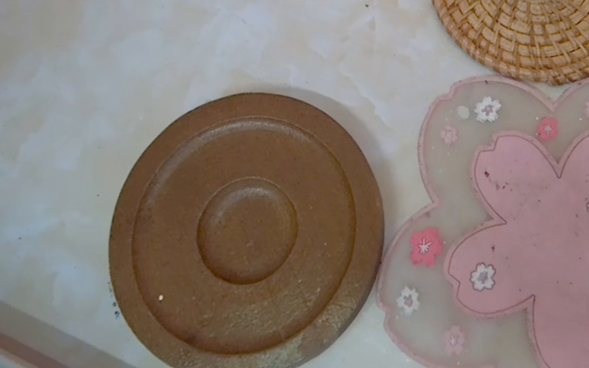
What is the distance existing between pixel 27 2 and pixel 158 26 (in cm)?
6.6

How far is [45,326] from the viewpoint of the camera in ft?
0.781

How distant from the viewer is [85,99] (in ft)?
0.863

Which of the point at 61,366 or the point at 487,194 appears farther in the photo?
the point at 61,366

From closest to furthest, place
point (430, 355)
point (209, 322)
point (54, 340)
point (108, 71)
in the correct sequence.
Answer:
1. point (430, 355)
2. point (209, 322)
3. point (54, 340)
4. point (108, 71)

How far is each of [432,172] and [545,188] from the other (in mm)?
49

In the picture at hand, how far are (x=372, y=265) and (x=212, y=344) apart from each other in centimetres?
6.7

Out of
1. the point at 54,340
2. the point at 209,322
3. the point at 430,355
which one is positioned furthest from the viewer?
the point at 54,340

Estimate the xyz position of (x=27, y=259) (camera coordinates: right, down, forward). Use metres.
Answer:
(-0.105, 0.029, 0.249)

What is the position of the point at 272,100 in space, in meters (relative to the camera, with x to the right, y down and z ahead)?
(-0.007, -0.034, 0.228)

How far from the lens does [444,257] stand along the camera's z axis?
0.200m

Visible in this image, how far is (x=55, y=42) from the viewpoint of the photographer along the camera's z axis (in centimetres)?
27.5

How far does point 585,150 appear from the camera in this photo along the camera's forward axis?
192 mm

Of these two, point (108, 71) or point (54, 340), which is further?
point (108, 71)

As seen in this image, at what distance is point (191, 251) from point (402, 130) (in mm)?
100

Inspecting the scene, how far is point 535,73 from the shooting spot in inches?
8.05

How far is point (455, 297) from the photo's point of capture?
0.637 feet

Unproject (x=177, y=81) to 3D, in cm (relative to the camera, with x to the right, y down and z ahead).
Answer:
(-4.9, -4.4, 25.4)

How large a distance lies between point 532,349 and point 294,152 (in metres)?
0.124

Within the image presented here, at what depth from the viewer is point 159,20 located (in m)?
0.265

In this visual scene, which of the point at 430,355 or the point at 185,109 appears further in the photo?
the point at 185,109

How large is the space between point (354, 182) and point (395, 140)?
28mm

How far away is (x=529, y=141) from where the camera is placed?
0.659 feet
